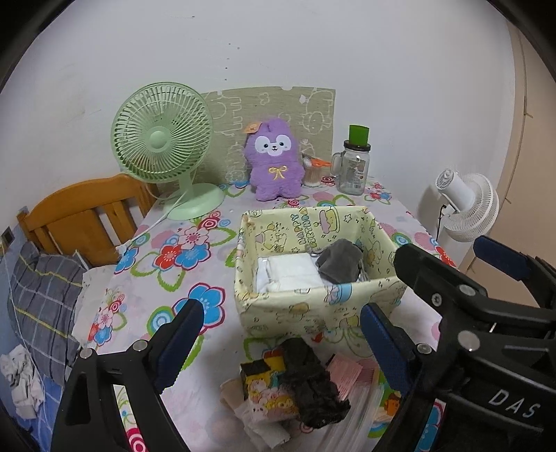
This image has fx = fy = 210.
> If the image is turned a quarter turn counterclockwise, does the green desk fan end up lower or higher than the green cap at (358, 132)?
lower
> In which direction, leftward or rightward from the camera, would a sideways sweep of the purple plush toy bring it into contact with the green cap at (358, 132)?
rightward
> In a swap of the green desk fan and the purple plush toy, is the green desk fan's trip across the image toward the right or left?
right
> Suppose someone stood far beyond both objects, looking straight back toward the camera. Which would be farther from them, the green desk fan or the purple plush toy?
the green desk fan
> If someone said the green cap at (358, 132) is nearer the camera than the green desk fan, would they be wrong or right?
wrong
